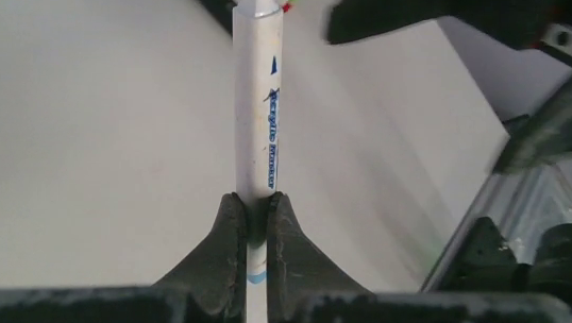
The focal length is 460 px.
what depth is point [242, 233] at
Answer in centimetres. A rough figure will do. 11 cm
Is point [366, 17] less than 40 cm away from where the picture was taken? yep
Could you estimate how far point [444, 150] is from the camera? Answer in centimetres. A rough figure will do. 52 cm
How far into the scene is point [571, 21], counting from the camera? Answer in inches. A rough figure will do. 7 in
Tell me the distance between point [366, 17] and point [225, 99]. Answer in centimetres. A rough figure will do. 20 cm
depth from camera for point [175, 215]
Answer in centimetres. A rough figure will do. 31 cm
